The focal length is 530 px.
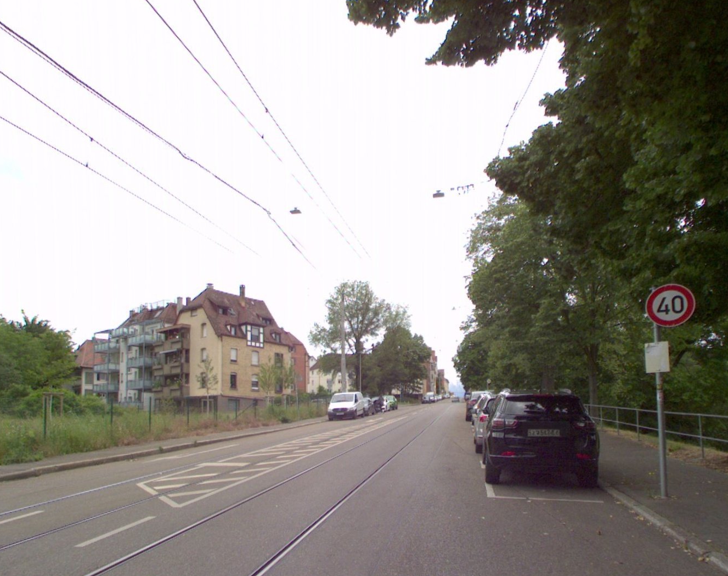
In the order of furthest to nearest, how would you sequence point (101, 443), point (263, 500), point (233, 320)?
point (233, 320) → point (101, 443) → point (263, 500)

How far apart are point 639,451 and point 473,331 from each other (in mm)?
22879

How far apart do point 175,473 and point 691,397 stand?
3362cm

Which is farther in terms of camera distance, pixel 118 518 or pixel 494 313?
pixel 494 313

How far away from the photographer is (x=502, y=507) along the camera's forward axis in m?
6.84

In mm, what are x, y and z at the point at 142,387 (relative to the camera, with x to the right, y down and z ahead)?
(-29277, 12907, 67925)

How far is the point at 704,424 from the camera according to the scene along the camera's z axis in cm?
1079

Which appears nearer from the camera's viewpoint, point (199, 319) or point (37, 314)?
point (199, 319)

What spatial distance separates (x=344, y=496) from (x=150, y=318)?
75.2 m

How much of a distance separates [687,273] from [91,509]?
10.9 metres

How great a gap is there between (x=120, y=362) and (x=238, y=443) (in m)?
68.9

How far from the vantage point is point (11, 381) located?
51511 mm

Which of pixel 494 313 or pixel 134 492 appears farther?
pixel 494 313

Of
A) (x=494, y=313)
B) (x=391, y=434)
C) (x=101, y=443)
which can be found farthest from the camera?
(x=494, y=313)

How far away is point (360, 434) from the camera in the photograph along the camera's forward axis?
2006 centimetres

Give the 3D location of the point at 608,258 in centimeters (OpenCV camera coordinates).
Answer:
(529, -55, 1207)

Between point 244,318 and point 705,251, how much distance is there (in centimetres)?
6165

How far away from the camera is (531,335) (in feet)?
69.2

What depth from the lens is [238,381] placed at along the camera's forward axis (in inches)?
2497

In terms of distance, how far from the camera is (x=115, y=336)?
73.9m

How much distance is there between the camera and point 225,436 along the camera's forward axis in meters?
20.5

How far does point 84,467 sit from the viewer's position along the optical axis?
12206 mm

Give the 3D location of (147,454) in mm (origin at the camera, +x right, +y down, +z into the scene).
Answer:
(-6320, 4763, 14693)
